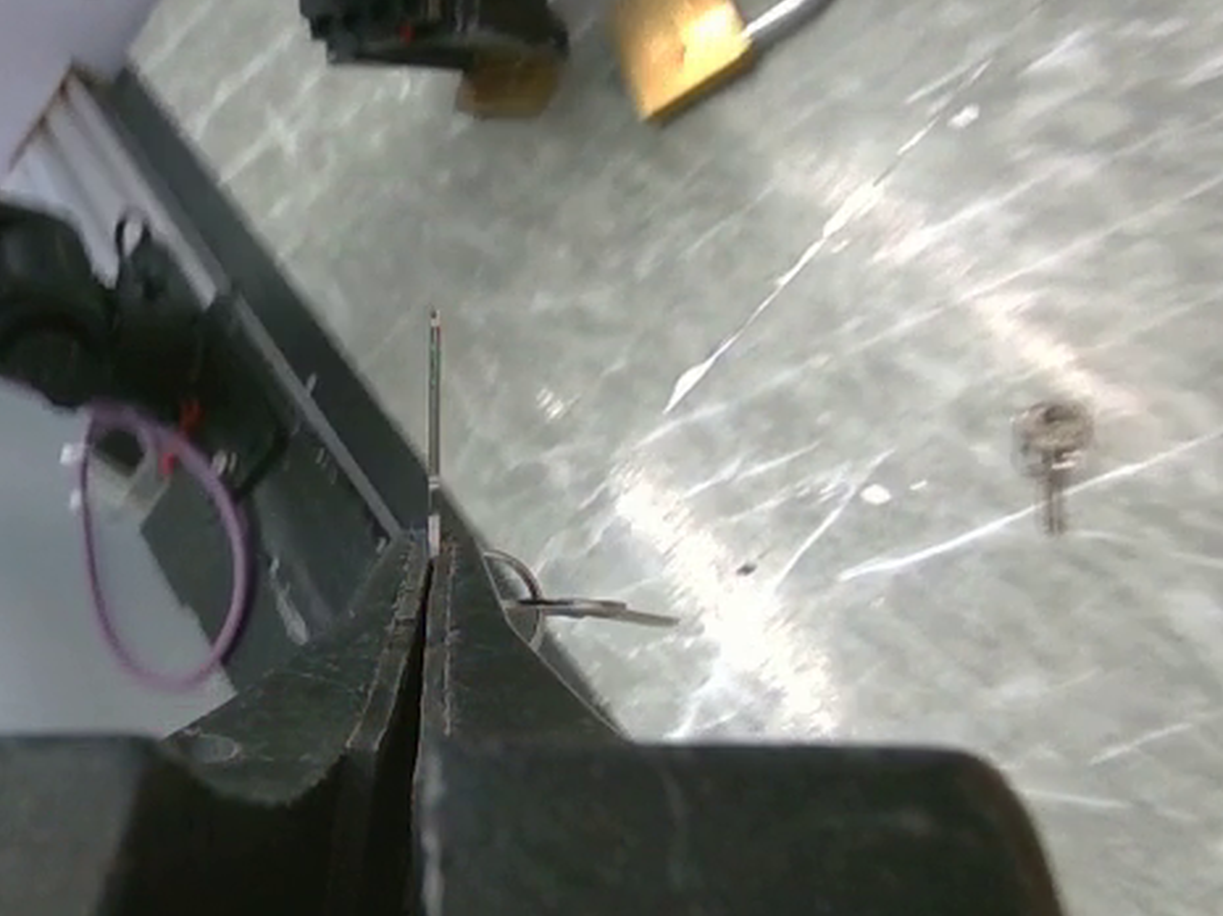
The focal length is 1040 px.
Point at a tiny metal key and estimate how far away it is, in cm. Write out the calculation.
Position in the image: (1058, 430)
Edge pixels: (1054, 401), (1054, 533)
Size in pixels = 533 − 401 = 132 px
Real size ≈ 4.4 cm
Distance = focal length × real size / size in pixels = 1040 × 4.4 / 132 = 34.7 cm
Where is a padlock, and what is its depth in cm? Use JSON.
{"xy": [682, 35], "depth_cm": 43.6}
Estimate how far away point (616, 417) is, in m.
0.438
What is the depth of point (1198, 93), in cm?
33.4
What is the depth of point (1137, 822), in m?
0.306
